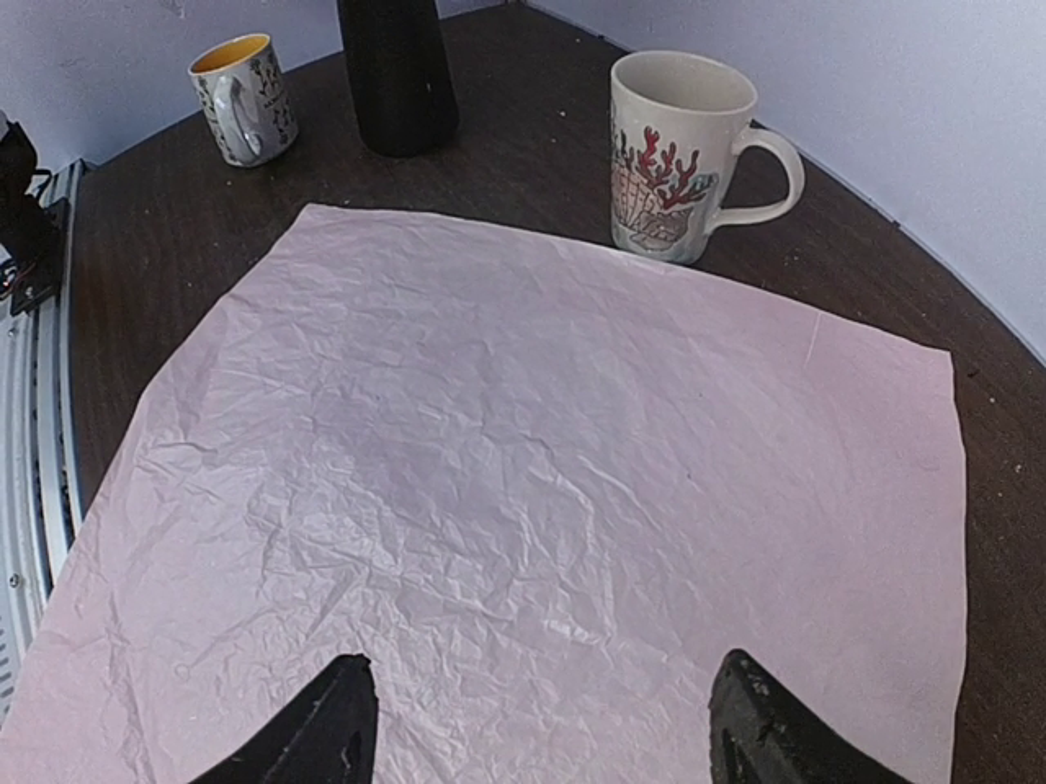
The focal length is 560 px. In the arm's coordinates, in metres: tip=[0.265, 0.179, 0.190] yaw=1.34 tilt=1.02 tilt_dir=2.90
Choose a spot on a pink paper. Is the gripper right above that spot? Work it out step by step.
Pink paper: at (540, 472)
Going straight down, the gripper lands at: (535, 709)
Offset right in the image: about 0.004 m
Offset up in the image: about 0.129 m
Image right, in the arm's axes = (cos(yaw), sin(yaw)) = (cos(1.34), sin(1.34)) = (0.229, 0.973)
Image up, in the arm's axes = (-sin(yaw), cos(yaw)) = (-0.973, 0.229)
Move = offset right * image right + offset up * image up = 0.004 * (0.229, 0.973) + 0.129 * (-0.973, 0.229) = (-0.125, 0.033) m
New position = tip + move = (0.265, 0.179) + (-0.125, 0.033) = (0.140, 0.212) m
Length of the move = sqrt((-0.125)^2 + 0.033^2) = 0.129 m
Lined up (within 0.02 m)? 0.129 >= 0.02, so no
